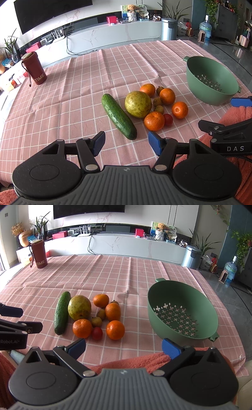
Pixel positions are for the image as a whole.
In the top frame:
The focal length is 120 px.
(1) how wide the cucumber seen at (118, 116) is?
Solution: 38 mm
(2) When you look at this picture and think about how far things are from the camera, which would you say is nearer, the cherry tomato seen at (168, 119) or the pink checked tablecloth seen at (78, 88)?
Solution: The cherry tomato
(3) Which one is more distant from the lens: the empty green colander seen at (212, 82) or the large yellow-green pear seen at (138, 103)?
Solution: The empty green colander
